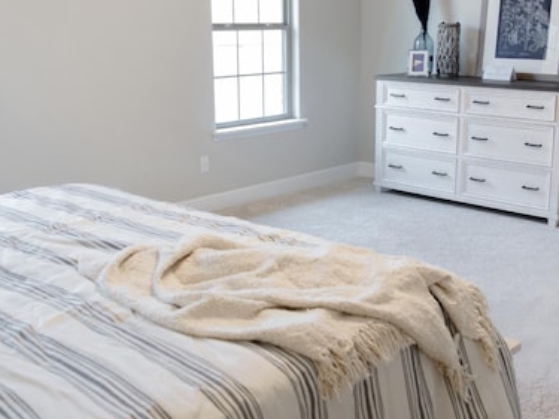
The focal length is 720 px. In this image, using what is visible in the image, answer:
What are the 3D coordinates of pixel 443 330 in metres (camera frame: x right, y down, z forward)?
(0.36, 0.27, 1.60)

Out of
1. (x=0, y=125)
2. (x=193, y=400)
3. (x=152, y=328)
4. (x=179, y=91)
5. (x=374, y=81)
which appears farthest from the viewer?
(x=374, y=81)

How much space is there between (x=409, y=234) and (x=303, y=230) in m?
0.63

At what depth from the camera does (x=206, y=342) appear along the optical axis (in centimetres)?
147

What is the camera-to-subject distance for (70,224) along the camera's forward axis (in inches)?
90.4

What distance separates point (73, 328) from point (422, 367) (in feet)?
2.46

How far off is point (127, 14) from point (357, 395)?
10.7 ft

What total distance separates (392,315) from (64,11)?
3.01m

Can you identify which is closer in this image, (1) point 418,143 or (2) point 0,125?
(2) point 0,125

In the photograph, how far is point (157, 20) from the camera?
14.1 feet

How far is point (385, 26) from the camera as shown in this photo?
542 centimetres

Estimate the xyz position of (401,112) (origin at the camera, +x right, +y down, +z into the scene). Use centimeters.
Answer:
(85, -67, 494)

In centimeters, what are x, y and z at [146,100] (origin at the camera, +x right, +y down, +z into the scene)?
(-80, -66, 437)

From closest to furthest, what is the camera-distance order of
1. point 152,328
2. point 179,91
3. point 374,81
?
point 152,328 < point 179,91 < point 374,81

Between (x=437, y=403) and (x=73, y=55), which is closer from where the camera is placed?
(x=437, y=403)

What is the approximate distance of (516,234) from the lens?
4.17 m

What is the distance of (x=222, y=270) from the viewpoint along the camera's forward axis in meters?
1.78

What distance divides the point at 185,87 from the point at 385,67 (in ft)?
5.66

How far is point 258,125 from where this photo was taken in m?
5.04

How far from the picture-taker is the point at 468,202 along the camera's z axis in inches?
186

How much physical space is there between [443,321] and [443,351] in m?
0.09

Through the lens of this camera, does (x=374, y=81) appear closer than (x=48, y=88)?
No

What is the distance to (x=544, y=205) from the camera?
4371mm
